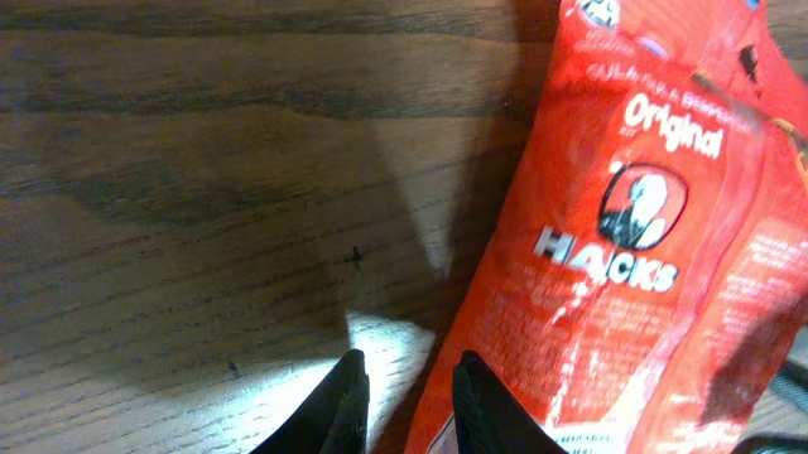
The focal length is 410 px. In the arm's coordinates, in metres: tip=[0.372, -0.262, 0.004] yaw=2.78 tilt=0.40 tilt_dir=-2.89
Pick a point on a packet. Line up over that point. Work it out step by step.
Packet: pixel (633, 315)
Where the gripper would land: (389, 348)
Gap right in the picture ≈ 0.048 m
Gap up in the picture ≈ 0.015 m
Picture right, in the arm's axes = (cos(yaw), sin(yaw)) = (cos(2.78), sin(2.78)) = (-0.935, 0.354)
Picture up, in the arm's axes = (-sin(yaw), cos(yaw)) = (-0.354, -0.935)
Move = gap right * picture right + gap up * picture up = 0.048 * (-0.935, 0.354) + 0.015 * (-0.354, -0.935) = (-0.050, 0.003) m
Target = tip + move = (0.372, -0.262) + (-0.050, 0.003) = (0.322, -0.259) m
Distance to move = sqrt((-0.050)^2 + 0.003^2) = 0.050 m
Already lined up (within 0.02 m)? 0.050 >= 0.02, so no
